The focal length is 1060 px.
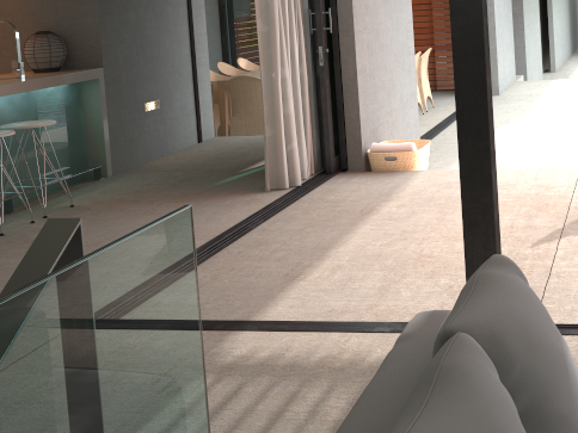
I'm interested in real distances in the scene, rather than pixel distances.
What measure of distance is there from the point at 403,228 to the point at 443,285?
4.15 ft

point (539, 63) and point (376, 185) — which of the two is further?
point (539, 63)

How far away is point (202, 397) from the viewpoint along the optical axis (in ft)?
6.98

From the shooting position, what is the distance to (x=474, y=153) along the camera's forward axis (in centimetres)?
390

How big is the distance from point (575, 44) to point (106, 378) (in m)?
34.7

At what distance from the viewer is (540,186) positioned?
7.10 m

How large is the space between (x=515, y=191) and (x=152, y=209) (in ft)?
8.07

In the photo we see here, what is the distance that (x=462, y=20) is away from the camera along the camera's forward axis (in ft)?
12.5

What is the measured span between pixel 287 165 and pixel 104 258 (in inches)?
235

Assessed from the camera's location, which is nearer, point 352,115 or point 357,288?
point 357,288

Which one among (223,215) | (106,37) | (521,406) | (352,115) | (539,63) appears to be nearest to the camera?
(521,406)

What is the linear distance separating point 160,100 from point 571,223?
485 cm

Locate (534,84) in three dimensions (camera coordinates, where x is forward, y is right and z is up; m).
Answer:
(17.29, 4.10, 2.19)

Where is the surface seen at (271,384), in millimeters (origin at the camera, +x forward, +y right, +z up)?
(3887, -56, -590)

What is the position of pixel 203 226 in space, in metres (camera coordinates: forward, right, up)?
(6.66, -0.52, -0.05)

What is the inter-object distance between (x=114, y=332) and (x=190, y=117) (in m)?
8.73

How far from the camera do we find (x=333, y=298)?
16.2 ft

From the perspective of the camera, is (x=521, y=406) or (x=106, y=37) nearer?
(x=521, y=406)

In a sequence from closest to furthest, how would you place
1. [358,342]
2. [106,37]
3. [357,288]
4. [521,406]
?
[521,406], [358,342], [357,288], [106,37]

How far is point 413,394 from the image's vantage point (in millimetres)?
1369

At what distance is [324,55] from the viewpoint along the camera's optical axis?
7.97 meters

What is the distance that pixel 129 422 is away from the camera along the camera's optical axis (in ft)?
6.05

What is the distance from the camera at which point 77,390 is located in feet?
5.52
